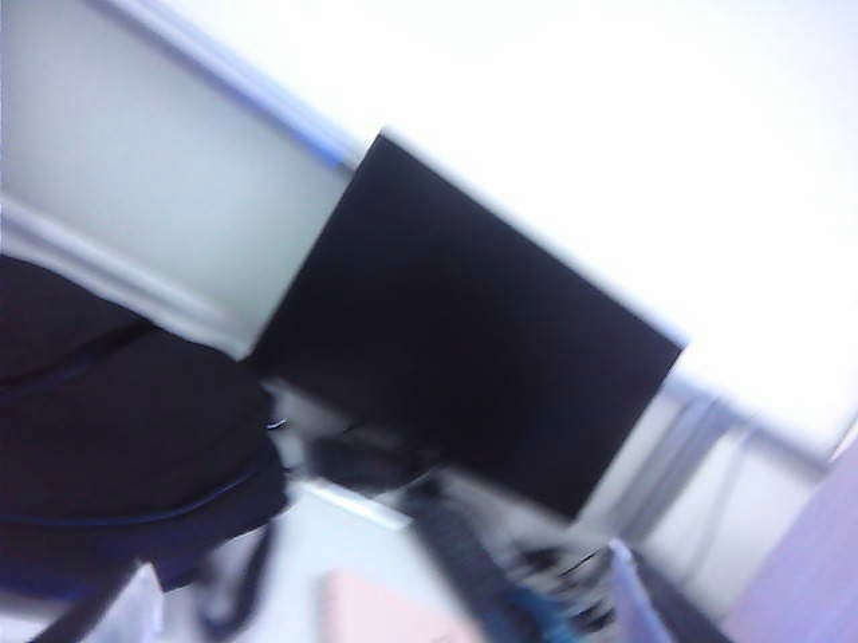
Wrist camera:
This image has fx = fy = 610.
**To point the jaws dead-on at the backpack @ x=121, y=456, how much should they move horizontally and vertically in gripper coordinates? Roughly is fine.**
21 cm to the left, 20 cm down

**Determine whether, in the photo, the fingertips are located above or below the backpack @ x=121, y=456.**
below

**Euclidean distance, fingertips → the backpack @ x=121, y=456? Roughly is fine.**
~39 cm

